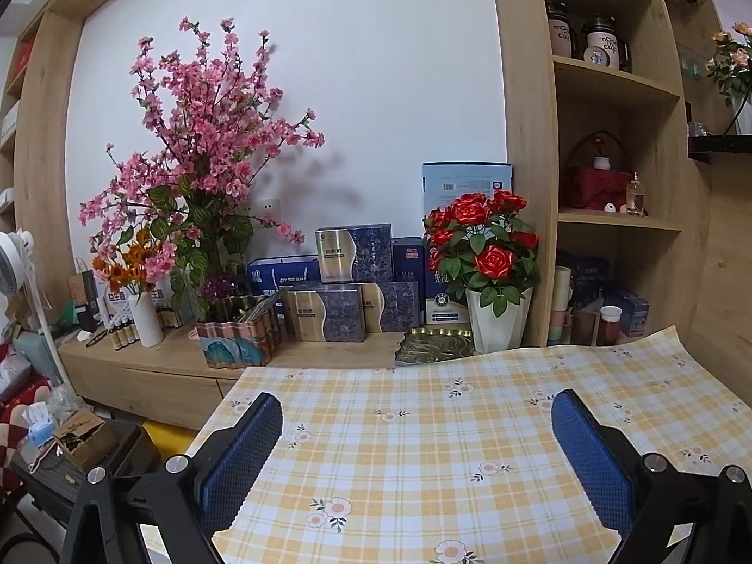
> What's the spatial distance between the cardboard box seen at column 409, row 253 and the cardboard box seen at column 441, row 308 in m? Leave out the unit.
0.201
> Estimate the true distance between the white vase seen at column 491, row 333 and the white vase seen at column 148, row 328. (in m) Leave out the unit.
1.160
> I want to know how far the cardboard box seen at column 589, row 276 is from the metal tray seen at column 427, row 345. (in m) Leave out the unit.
0.602
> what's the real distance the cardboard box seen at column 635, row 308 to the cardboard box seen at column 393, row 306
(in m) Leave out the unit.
0.753
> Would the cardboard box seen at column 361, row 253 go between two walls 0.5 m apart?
yes
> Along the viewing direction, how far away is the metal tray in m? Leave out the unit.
0.942
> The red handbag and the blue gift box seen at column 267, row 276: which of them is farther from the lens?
blue gift box
